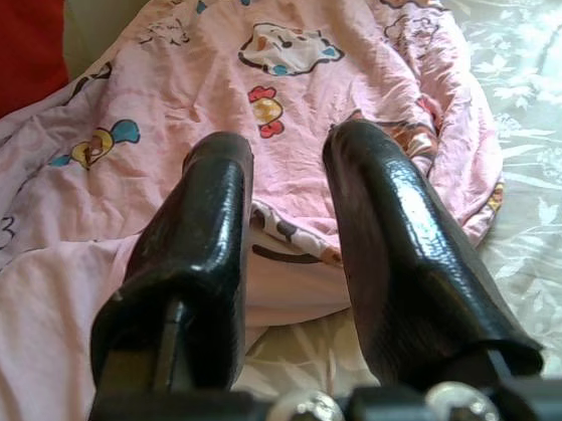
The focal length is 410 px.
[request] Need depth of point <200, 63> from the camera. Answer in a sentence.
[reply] Point <200, 63> has a depth from the camera of 71.0 cm.
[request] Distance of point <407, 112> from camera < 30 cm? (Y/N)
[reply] N
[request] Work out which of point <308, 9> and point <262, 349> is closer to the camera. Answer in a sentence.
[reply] Comparing how far point <308, 9> and point <262, 349> are from the camera, the nearer is point <262, 349>.
